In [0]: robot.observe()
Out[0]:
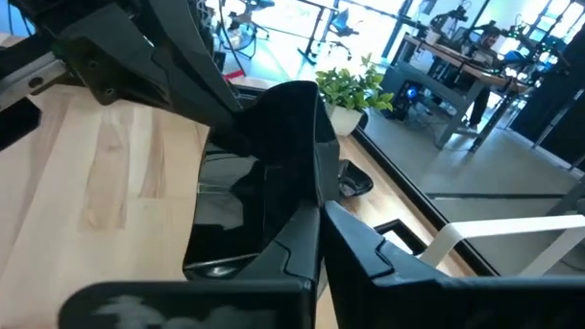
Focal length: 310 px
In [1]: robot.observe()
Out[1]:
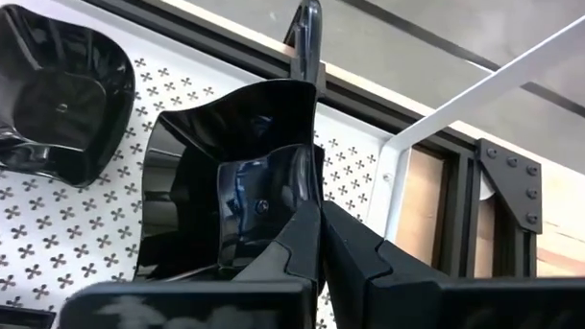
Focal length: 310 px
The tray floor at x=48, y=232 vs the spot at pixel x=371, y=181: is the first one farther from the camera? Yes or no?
No

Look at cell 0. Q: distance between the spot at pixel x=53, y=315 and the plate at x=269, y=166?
Roughly 22.9 cm.

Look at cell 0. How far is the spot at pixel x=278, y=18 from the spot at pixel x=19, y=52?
Around 438.1 cm.

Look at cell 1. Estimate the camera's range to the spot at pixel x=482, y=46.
About 155.5 cm.

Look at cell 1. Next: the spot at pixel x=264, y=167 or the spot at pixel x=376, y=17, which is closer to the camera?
It's the spot at pixel x=264, y=167.

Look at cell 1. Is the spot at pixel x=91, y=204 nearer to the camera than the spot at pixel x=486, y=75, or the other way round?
The spot at pixel x=91, y=204 is nearer the lens.

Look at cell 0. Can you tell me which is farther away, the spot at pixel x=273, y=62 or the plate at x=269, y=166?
The spot at pixel x=273, y=62 is deeper.

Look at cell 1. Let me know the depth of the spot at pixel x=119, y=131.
Roughly 17.9 cm from the viewpoint.

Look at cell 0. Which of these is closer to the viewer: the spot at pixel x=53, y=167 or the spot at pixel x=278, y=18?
Looks like the spot at pixel x=53, y=167.

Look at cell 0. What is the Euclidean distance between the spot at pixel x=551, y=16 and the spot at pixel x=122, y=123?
Somewhere around 503.1 cm.

